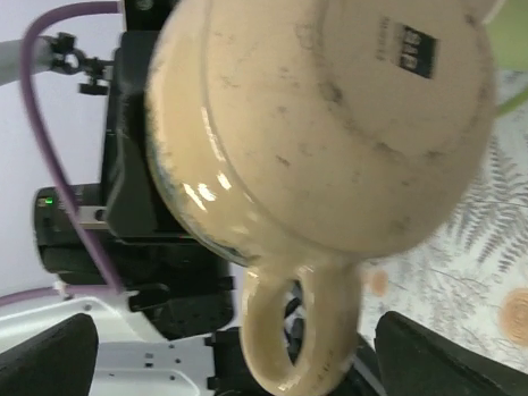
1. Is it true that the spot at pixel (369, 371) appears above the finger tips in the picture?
No.
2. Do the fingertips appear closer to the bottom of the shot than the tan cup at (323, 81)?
Yes.
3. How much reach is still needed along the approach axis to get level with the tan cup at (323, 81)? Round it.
About 2 centimetres.
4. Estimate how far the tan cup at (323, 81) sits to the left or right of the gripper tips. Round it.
2 centimetres right.
